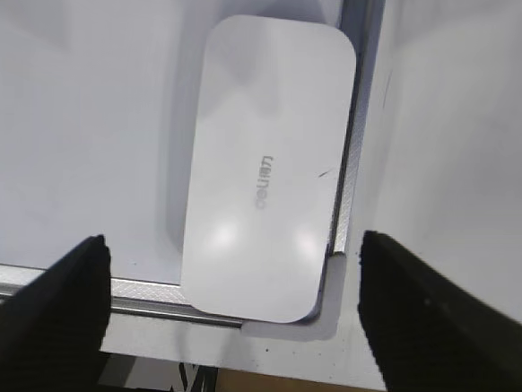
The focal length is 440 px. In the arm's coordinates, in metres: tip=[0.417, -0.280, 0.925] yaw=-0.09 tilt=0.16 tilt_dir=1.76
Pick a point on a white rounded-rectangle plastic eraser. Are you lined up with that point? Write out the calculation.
White rounded-rectangle plastic eraser: at (264, 169)
Spot straight below the gripper: (236, 190)
Gap right in the picture ≈ 0.011 m
Gap up in the picture ≈ 0.009 m
Picture right, in the arm's axes = (cos(yaw), sin(yaw)) = (cos(-0.09), sin(-0.09)) = (0.996, -0.090)
Picture up, in the arm's axes = (-sin(yaw), cos(yaw)) = (0.090, 0.996)
Move = gap right × picture right + gap up × picture up = 0.011 × (0.996, -0.090) + 0.009 × (0.090, 0.996) = (0.012, 0.008) m
Goal = tip + move = (0.417, -0.280) + (0.012, 0.008) = (0.429, -0.272) m
Distance to move = √(0.012² + 0.008²) = 0.014 m
Lined up (within 0.02 m)? 0.014 < 0.02, so yes
